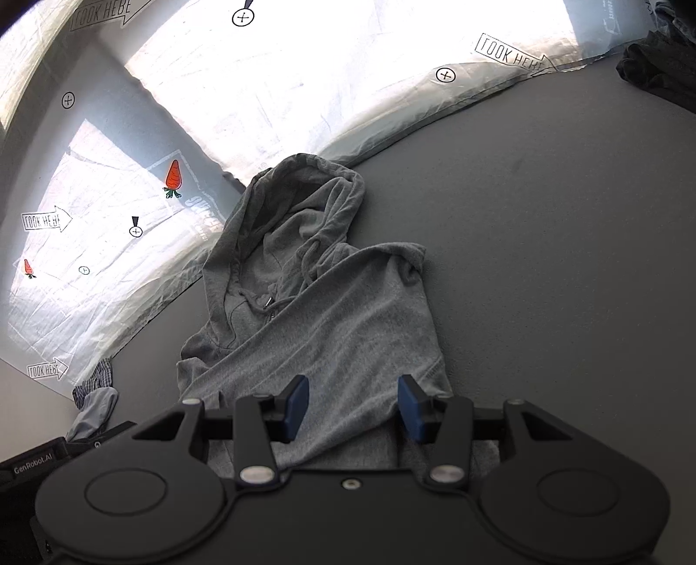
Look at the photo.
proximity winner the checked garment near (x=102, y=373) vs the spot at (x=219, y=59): the spot at (x=219, y=59)
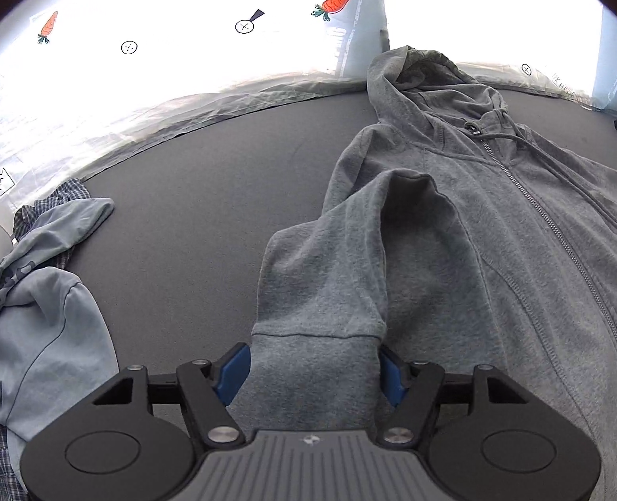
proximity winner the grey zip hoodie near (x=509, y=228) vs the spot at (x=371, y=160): the grey zip hoodie near (x=509, y=228)
